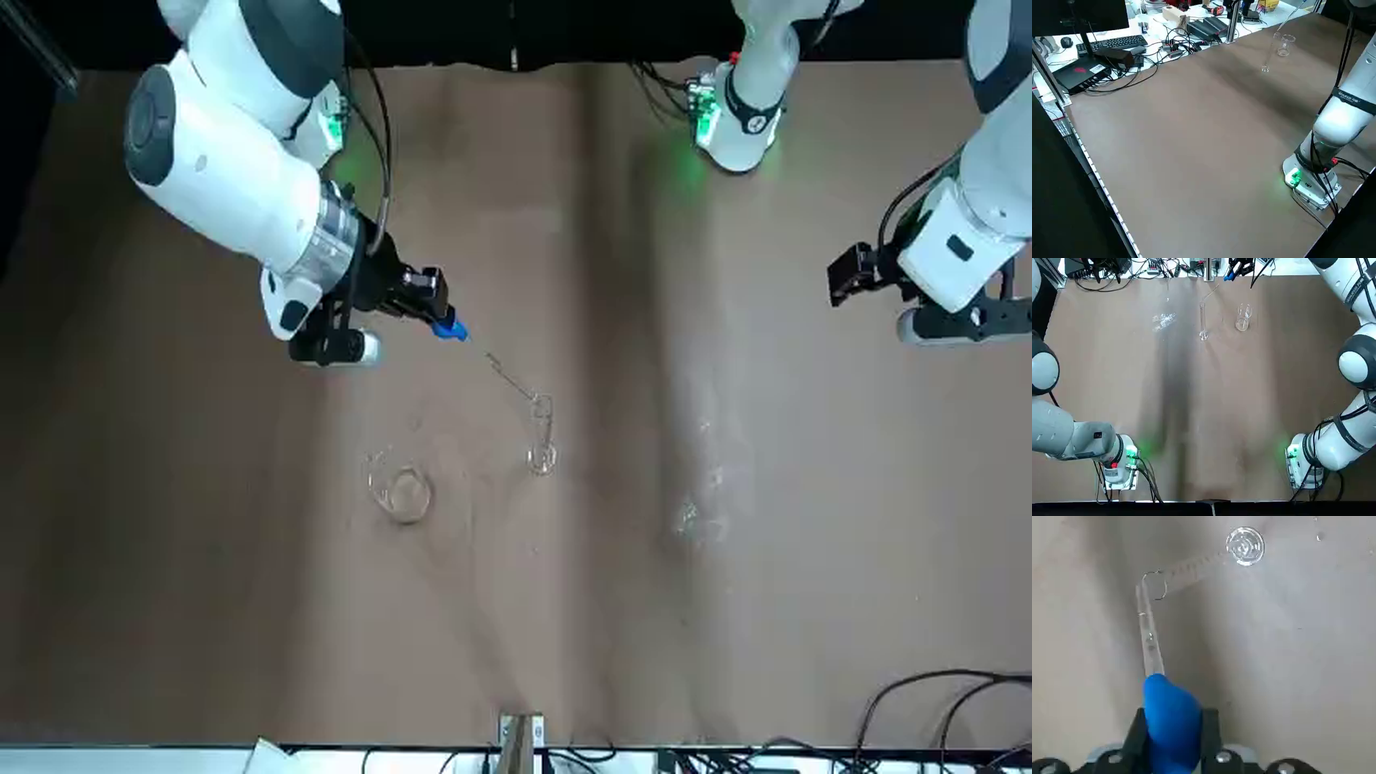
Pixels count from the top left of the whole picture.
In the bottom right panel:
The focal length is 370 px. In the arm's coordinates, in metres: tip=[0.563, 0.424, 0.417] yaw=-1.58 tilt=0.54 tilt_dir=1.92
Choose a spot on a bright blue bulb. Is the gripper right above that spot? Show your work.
Bright blue bulb: pixel (1167, 718)
Spot straight below the gripper: (1344, 556)
Offset right in the image ~ 0.007 m (measured in the arm's xy plane; from this camera angle, the point appears left of the landing spot)
Offset up in the image ~ 0.017 m (measured in the arm's xy plane; from this camera angle, the point appears below the landing spot)
Image right, in the arm's axes = (cos(yaw), sin(yaw)) = (cos(-1.58), sin(-1.58)) = (-0.009, -1.000)
Image up, in the arm's axes = (-sin(yaw), cos(yaw)) = (1.000, -0.009)
Move = offset right * image right + offset up * image up = 0.007 * (-0.009, -1.000) + 0.017 * (1.000, -0.009) = (0.017, -0.007) m
Target = tip + move = (0.563, 0.424) + (0.017, -0.007) = (0.580, 0.417) m
Length of the move = sqrt(0.017**2 + (-0.007)**2) = 0.018 m
Lined up (within 0.02 m)? 0.018 < 0.02, so yes
